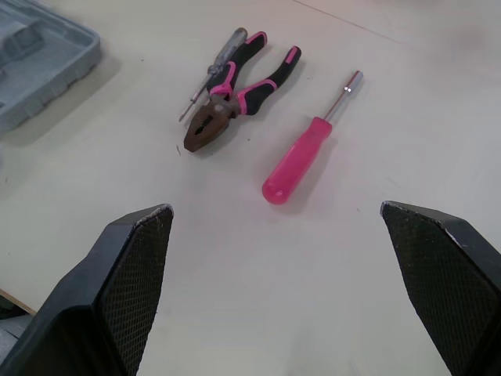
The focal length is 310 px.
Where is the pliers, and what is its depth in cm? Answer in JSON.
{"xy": [225, 106], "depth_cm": 24.6}
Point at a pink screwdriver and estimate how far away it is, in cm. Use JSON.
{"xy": [284, 179], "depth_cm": 21.5}
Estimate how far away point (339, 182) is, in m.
0.234
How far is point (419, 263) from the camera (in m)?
0.080
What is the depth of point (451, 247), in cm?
6.7
